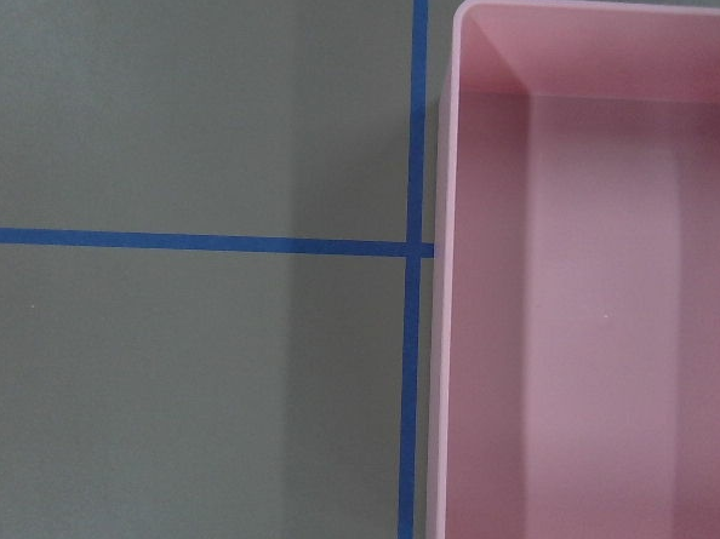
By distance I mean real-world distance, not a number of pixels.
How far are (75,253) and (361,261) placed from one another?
18.8cm

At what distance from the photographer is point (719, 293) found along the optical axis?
372mm

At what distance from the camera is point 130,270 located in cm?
37.2

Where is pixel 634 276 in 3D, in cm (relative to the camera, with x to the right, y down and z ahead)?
(18.2, 0.5, 37.2)

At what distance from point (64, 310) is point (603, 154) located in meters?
0.370

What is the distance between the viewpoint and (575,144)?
375 millimetres

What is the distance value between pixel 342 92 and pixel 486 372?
20.9 centimetres

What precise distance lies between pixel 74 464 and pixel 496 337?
288mm

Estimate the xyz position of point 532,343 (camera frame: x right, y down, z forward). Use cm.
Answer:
(11.4, 4.9, 37.0)

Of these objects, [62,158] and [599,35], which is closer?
[599,35]

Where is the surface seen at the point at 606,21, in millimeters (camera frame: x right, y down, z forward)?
(128, -129, 291)

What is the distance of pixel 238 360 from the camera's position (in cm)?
37.1

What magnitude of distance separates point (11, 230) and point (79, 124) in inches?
3.28

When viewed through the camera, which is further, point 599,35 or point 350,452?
point 350,452

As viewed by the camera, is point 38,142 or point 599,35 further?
point 38,142

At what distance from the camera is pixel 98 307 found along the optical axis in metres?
0.371

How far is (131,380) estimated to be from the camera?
1.212 feet

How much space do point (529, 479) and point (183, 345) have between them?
0.242m

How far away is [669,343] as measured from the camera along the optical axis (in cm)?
37.1

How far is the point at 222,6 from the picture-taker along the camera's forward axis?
0.379 meters

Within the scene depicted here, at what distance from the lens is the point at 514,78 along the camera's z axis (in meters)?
0.356
